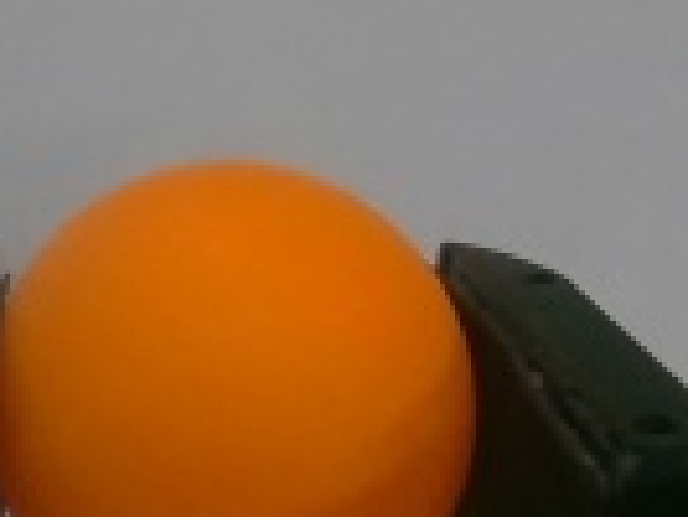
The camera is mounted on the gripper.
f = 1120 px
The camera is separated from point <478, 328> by 8.1 centimeters.
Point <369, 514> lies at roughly 7.3 centimeters from the camera.
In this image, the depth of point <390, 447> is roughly 7.3 centimeters.
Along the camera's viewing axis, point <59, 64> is 18.5 centimeters out.
